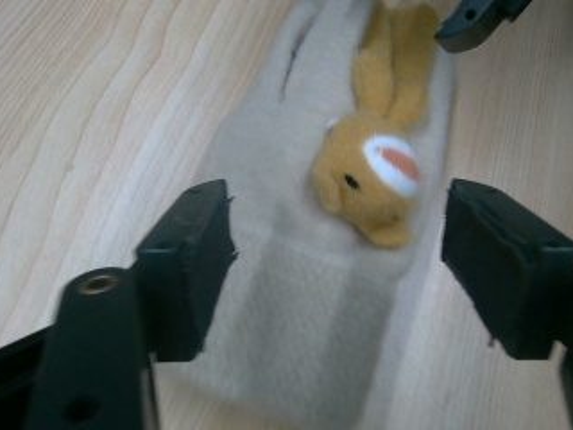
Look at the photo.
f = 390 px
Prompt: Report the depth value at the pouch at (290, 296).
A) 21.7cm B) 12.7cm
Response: B

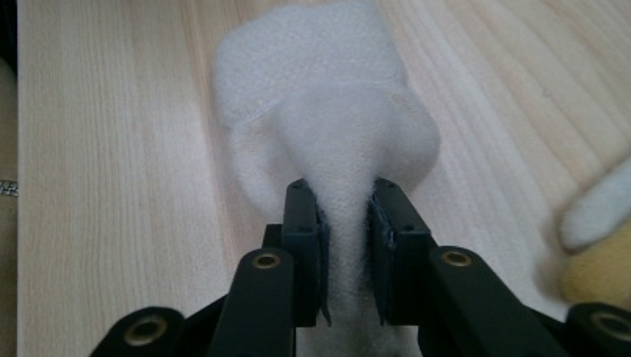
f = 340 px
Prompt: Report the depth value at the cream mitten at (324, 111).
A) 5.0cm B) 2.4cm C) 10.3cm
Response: C

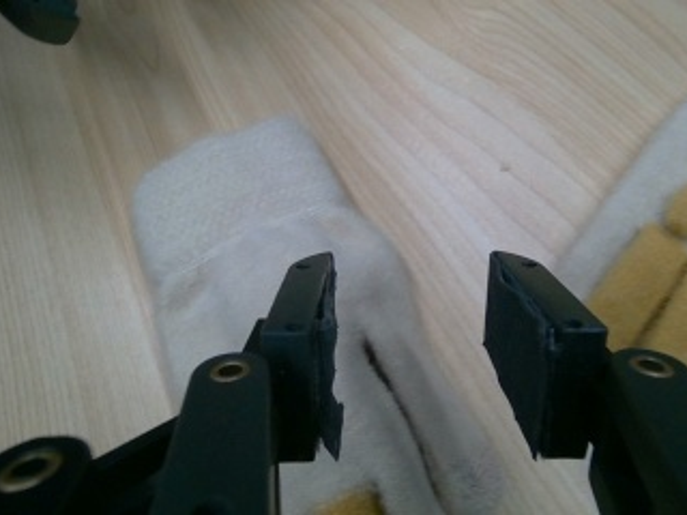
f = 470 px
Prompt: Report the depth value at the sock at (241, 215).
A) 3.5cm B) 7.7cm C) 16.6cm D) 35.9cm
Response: C

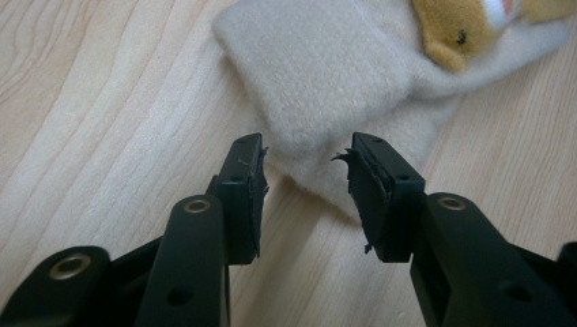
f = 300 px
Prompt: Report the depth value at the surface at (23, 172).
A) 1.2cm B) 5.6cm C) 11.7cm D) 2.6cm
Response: C

